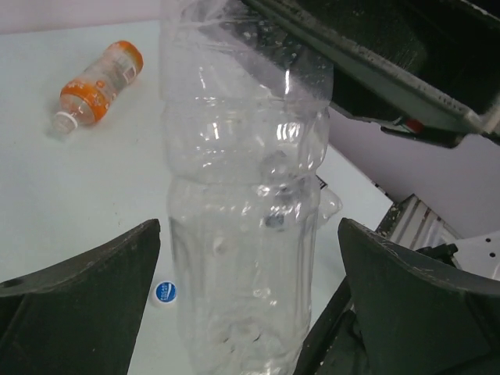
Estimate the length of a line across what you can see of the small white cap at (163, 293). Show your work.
Real size ≈ 3.0 cm
Opposite edges: (156, 286), (173, 303)
Size in pixels = √((173 - 156)² + (303 - 286)²) = 24 px
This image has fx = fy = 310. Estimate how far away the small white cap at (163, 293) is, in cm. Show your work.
Depth = focal length · real size / size in pixels = 310 · 3.0 / 24 = 38.8 cm
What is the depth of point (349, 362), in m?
0.416
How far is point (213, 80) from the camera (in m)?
0.100
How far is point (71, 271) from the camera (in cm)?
8.5
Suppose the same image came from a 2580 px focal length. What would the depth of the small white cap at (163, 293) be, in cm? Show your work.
Depth = focal length · real size / size in pixels = 2580 · 3.0 / 24 = 322.5 cm
